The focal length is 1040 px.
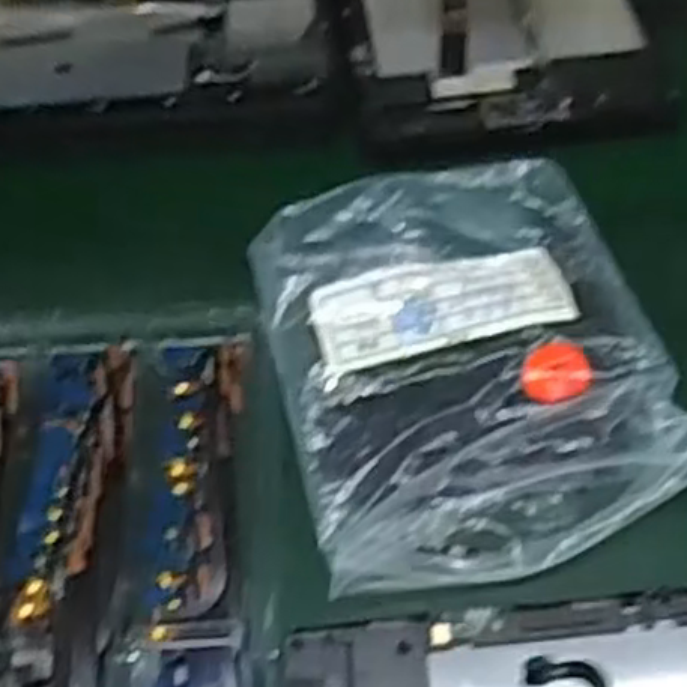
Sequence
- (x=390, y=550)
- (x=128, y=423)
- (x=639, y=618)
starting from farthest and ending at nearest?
(x=128, y=423)
(x=390, y=550)
(x=639, y=618)

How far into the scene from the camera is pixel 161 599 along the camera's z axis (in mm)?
358

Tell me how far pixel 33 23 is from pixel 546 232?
26.0 centimetres

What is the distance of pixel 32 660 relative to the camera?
0.345 meters

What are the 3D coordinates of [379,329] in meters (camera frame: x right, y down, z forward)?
(0.014, -0.005, 0.397)

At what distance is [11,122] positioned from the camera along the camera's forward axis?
19.03 inches

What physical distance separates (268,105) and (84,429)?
0.564 feet

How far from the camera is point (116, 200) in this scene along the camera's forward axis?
1.536ft

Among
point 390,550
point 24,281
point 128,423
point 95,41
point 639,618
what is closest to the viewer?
point 639,618

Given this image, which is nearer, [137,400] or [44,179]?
[137,400]

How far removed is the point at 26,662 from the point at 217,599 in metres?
0.063

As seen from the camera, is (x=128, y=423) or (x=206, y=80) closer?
(x=128, y=423)

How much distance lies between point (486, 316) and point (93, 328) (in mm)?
151

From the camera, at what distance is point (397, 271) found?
405 mm

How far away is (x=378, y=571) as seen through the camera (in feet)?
1.148

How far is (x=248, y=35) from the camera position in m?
0.502

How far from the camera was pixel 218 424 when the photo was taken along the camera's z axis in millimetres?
402

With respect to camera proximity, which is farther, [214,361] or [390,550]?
[214,361]

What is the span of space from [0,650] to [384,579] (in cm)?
12.5

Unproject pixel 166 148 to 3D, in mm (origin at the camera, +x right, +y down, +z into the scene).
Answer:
(-75, -83, 478)

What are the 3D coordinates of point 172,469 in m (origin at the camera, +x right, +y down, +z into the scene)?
(-0.061, 0.047, 0.389)

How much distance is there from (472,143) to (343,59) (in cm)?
8.1

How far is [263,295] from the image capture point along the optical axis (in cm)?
42.6
